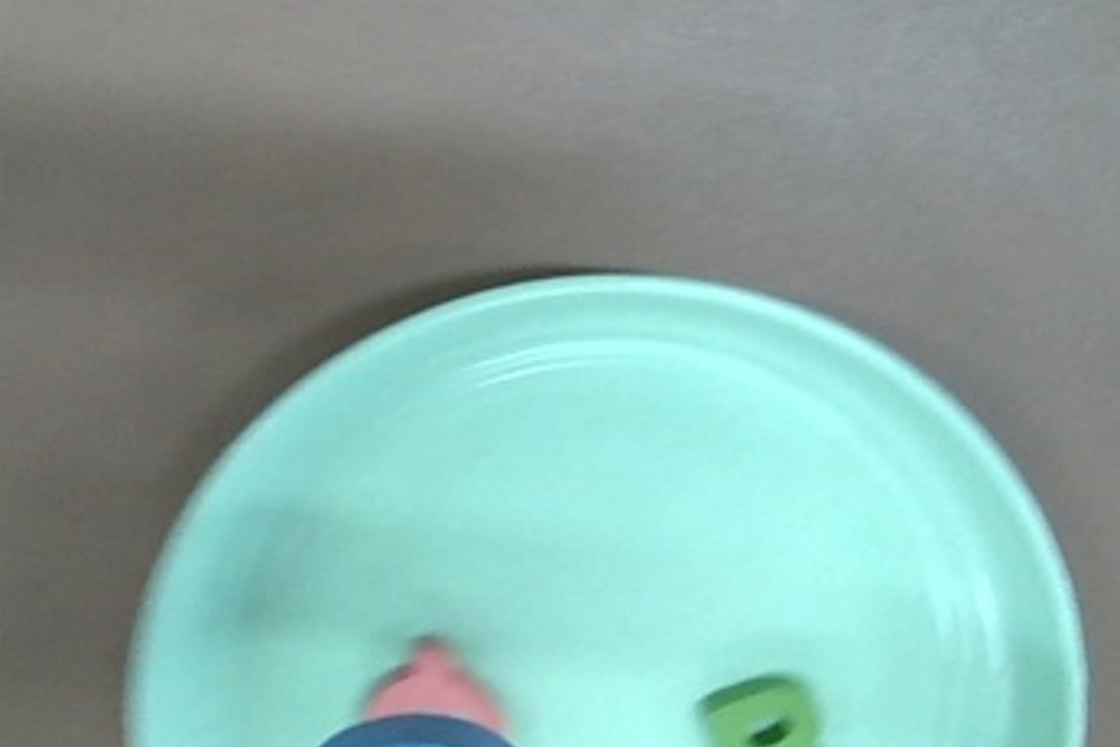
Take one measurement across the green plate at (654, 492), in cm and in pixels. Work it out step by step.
Actual size ≈ 18.8 cm
Edge pixels: (165, 553), (1083, 688)
Size in the image = sqrt((1083 - 165)^2 + (688 - 553)^2) = 928 px
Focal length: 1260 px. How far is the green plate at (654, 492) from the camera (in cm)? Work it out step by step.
Distance from the camera = focal length * actual size / size in the image = 1260 * 18.8 / 928 = 25.5 cm
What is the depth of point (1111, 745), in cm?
28.6
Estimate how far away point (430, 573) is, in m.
0.276
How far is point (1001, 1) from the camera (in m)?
0.250
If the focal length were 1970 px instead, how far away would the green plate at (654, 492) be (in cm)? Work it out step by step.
Distance from the camera = focal length * actual size / size in the image = 1970 * 18.8 / 928 = 39.9 cm
